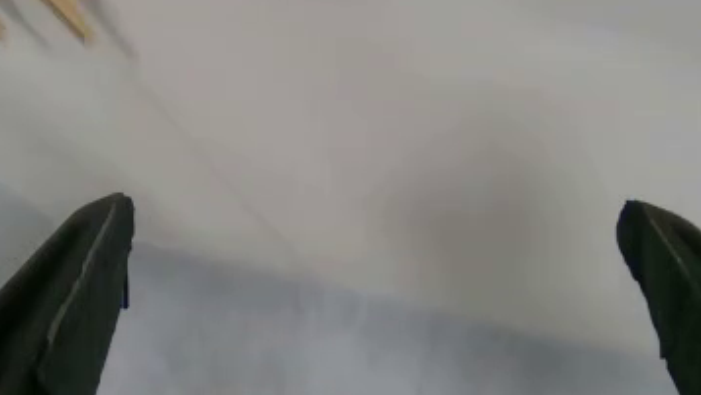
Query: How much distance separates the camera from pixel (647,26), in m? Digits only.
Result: 0.259
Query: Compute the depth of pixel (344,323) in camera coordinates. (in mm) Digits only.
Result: 848
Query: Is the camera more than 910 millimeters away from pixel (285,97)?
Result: No
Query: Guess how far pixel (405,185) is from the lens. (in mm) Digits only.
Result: 439
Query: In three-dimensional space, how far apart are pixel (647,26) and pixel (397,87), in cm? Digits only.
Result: 12.7
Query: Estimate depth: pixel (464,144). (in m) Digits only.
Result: 0.373
